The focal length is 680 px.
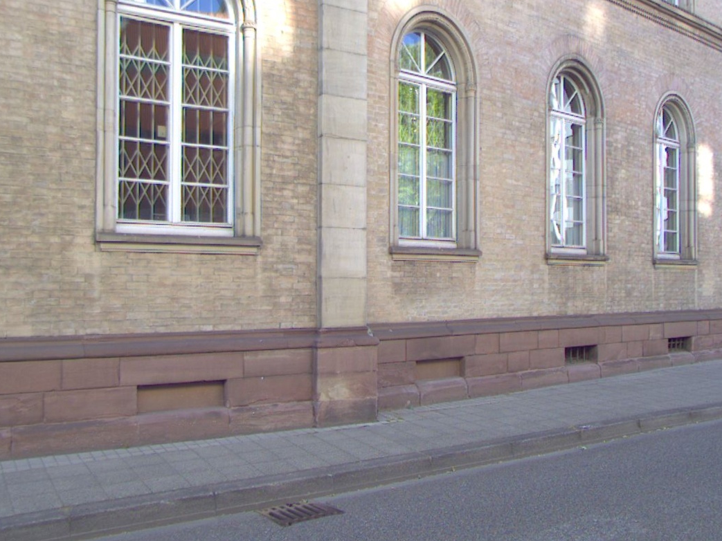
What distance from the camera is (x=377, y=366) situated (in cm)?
764

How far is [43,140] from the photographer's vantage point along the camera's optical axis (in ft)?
18.4

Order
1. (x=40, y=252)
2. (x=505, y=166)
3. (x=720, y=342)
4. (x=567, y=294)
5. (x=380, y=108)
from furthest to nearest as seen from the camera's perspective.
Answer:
(x=720, y=342), (x=567, y=294), (x=505, y=166), (x=380, y=108), (x=40, y=252)

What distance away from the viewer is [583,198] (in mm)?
10837

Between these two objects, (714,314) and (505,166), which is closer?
(505,166)

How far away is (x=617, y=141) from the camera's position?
11.1 metres

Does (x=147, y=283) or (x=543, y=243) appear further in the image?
(x=543, y=243)

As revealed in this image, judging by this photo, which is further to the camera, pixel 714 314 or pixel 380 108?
pixel 714 314

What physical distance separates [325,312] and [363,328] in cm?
67

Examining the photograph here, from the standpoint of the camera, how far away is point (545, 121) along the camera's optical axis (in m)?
10.1

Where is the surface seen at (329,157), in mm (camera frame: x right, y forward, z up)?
(-330, 6955, 1110)

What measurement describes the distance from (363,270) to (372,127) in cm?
157

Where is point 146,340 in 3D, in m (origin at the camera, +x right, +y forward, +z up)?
(-1.93, 6.02, -0.60)

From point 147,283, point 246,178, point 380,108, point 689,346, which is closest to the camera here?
point 147,283

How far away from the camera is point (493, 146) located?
9.16 metres

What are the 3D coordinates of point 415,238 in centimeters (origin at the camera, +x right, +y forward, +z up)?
(67, 850, 38)

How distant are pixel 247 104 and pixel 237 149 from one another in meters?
0.43

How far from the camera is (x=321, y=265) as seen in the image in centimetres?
693

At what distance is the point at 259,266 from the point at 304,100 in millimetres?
1717

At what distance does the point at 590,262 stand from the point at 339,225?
17.1 ft

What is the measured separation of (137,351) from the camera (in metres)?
5.97

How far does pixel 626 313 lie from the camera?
11.2 m

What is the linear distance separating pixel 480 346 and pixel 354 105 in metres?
3.49
